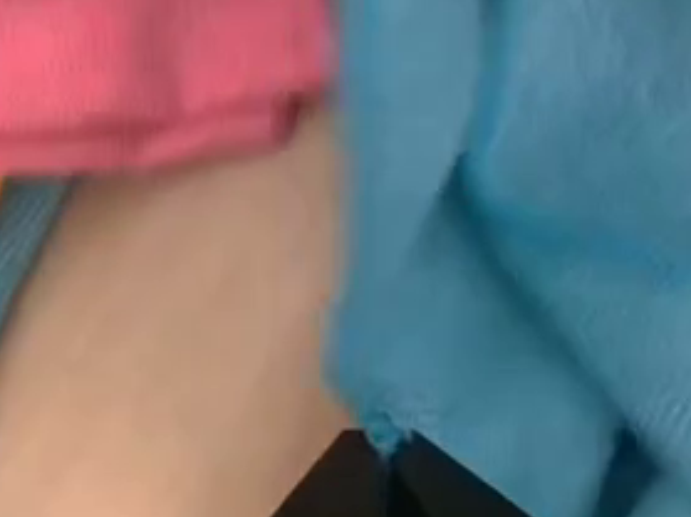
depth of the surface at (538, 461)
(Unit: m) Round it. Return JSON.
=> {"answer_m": 0.16}
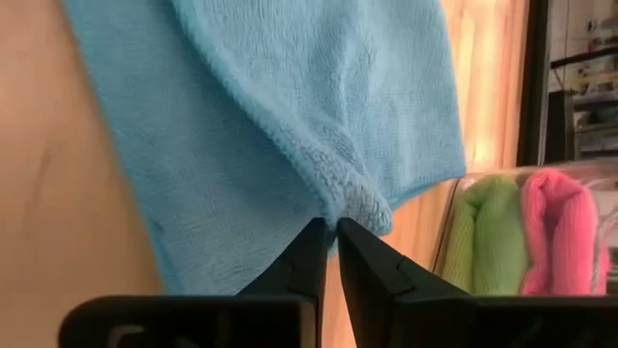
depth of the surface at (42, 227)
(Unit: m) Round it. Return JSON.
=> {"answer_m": 0.08}
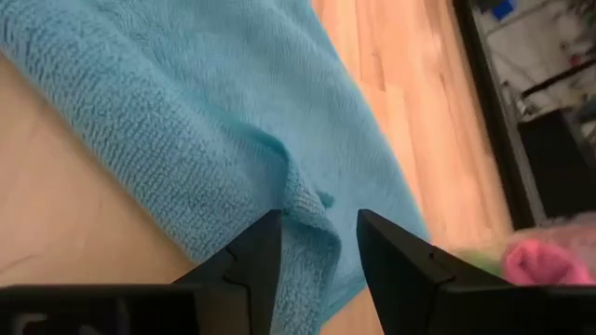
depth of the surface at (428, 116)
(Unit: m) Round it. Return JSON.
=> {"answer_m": 0.25}
